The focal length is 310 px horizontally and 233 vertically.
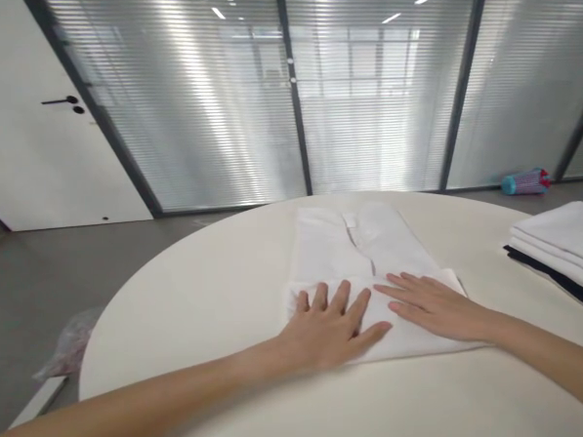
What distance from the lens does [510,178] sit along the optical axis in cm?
217.3

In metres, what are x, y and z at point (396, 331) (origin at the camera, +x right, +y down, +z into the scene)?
(0.118, 0.170, 0.322)

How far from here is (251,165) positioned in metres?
5.802

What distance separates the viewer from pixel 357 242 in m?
0.554

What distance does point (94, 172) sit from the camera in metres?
2.279

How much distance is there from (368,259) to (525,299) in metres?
0.239

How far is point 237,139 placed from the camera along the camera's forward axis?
206.12 inches

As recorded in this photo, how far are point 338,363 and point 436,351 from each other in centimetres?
10.5

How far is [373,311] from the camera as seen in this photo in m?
0.365

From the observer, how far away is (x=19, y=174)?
7.665 ft

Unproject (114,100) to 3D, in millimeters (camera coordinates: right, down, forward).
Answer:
(-1940, -1755, 4155)

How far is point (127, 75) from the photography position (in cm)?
397.7

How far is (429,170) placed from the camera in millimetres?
2775

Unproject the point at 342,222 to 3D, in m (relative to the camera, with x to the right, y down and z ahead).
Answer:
(0.108, 0.012, 0.626)
